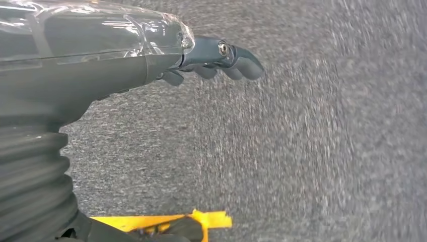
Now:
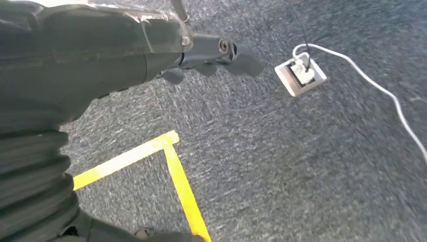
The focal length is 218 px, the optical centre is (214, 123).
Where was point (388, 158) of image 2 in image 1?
[325, 90]
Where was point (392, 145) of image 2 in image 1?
[325, 79]
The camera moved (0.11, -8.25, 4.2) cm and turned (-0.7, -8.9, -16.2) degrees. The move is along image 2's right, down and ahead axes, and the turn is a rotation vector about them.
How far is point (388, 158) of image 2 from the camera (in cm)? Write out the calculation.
Match in image 1: (325, 90)
Lens distortion: small
Corrected for the turn = (325, 90) rotated by (0.7, 8.9, 16.2) degrees = (377, 125)
Shift in y = 125 − 158 = -33 px
Pixels from centre = 125 − 123 = 2 px
Depth = (focal length × move down − pixels from centre × move ahead) ÷ shift = (218 × (-8.25) − 2 × 4.2) ÷ (-33) = (-1798.5 − 8.4) ÷ (-33) = -1806.9 ÷ (-33) = 54.8 cm
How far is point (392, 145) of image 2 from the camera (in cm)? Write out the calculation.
Match in image 1: (325, 79)
Lens distortion: small
Corrected for the turn = (325, 79) rotated by (0.7, 8.9, 16.2) degrees = (381, 113)
Shift in y = 113 − 145 = -32 px
Pixels from centre = 113 − 123 = -10 px
Depth = (focal length × move down − pixels from centre × move ahead) ÷ shift = (218 × (-8.25) − (-10) × 4.2) ÷ (-32) = (-1798.5 − (-42)) ÷ (-32) = -1756.5 ÷ (-32) = 54.9 cm
